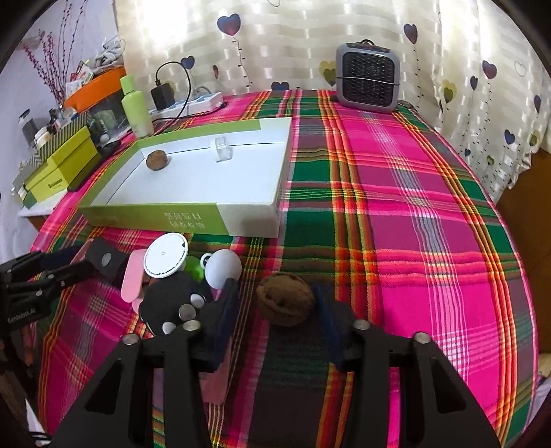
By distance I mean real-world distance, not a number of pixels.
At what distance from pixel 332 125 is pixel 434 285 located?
25.4 centimetres

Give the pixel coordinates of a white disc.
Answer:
(165,255)

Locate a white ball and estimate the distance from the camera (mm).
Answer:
(225, 269), 123 mm

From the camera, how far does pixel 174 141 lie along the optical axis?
256 millimetres

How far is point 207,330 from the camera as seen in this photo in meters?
0.075

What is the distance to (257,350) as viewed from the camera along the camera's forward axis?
10.7 cm

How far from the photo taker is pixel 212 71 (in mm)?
450

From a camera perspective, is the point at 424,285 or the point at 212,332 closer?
the point at 212,332

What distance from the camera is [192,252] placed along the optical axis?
0.156 meters

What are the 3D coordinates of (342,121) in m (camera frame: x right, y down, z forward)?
(0.106, -0.170, 0.286)

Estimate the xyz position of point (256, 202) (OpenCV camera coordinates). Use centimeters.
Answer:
(-1.1, -1.8, 13.3)

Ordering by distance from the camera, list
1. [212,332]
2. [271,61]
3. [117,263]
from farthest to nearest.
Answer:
[271,61]
[117,263]
[212,332]

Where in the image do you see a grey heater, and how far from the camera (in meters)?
[368, 83], 0.274 meters

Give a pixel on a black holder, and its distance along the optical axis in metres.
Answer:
(172,303), 0.106 metres

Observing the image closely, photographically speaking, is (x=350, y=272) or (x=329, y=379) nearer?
(x=329, y=379)

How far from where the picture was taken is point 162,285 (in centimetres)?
10.8

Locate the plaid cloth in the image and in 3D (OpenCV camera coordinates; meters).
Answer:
[413, 207], at (0.125, -0.021, 0.159)

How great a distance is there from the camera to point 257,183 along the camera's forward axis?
199mm

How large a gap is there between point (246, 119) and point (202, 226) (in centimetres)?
24.9

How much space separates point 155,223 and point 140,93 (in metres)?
0.344

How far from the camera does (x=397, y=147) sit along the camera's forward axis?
0.226 metres

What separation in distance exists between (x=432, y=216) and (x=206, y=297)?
19.4cm
